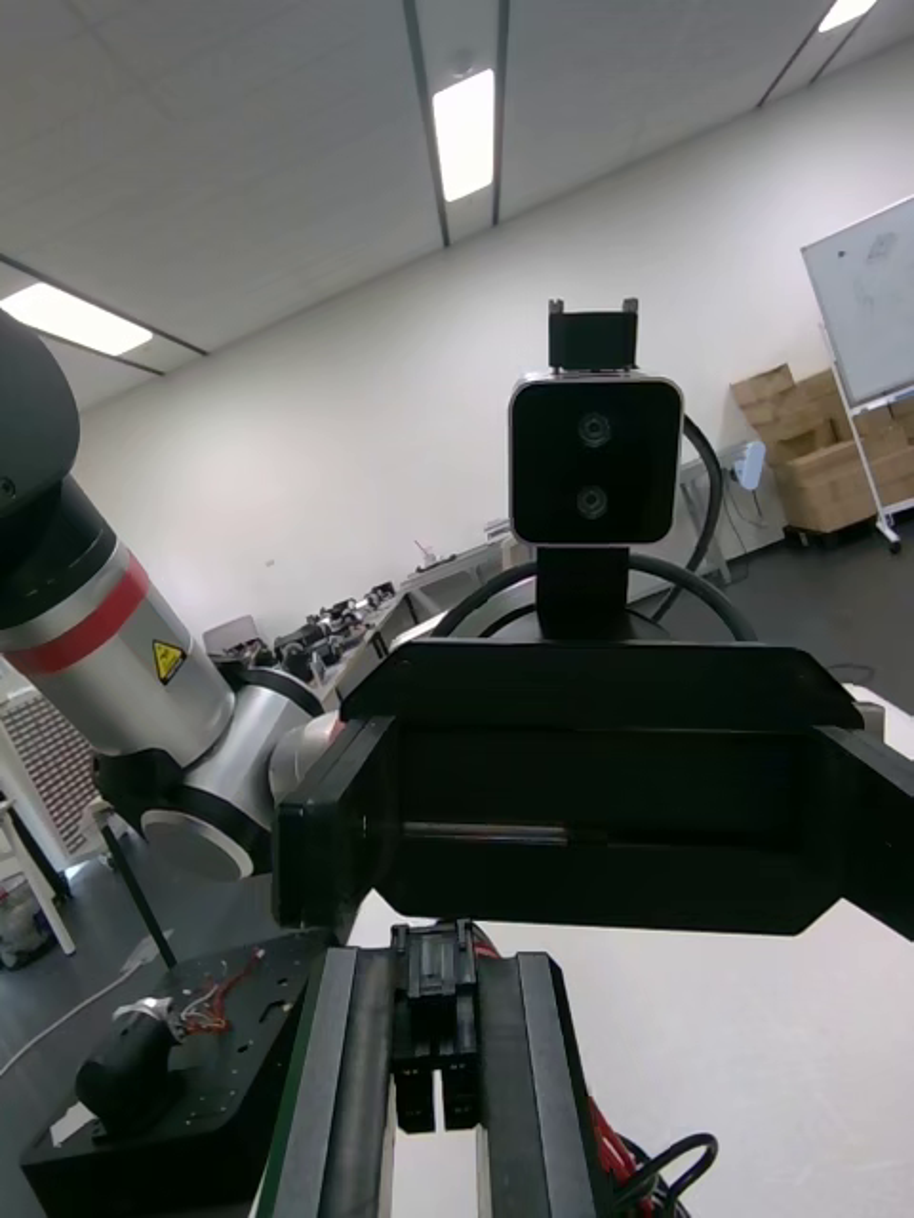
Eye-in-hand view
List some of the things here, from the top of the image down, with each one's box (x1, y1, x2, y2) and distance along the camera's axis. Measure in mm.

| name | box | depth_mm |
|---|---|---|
| whiteboard | [802, 198, 914, 403] | 3718 |
| cardboard box | [731, 365, 794, 407] | 4389 |
| cardboard box | [775, 442, 914, 533] | 4212 |

